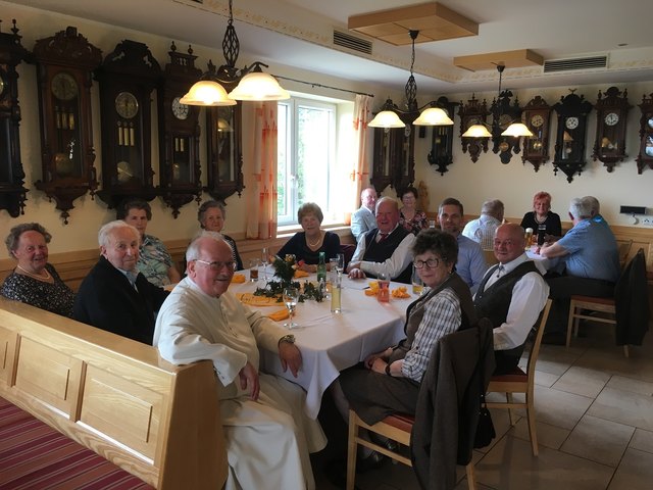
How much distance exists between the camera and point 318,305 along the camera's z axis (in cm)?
288

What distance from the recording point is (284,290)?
2982mm

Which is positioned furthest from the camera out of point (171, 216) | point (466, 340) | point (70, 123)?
point (171, 216)

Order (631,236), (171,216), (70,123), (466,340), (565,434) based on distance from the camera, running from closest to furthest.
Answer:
(466,340), (565,434), (70,123), (171,216), (631,236)

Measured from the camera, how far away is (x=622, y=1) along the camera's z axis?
11.8ft

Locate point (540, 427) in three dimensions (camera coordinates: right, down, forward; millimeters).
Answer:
(1236, 1053, 3068)

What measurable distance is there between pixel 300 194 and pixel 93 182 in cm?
264

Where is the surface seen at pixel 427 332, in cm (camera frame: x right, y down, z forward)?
(40, 35, 213)

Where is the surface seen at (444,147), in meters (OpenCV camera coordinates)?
(1.57, -1.30, 7.09)

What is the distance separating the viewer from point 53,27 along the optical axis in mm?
3453

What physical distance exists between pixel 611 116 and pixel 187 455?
583 centimetres

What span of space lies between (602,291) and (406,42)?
265cm

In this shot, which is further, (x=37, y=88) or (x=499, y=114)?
(x=499, y=114)

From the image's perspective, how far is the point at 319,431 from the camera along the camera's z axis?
2359 millimetres

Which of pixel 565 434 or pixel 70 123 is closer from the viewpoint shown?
pixel 565 434

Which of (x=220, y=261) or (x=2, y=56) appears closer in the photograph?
(x=220, y=261)

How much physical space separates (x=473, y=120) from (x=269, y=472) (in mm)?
5786

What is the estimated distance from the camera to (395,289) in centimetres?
320

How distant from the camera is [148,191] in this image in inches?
158

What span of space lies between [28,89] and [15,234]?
47.9 inches

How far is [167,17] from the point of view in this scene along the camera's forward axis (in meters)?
3.52

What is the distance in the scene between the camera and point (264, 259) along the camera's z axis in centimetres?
345

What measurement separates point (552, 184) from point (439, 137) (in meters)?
1.58
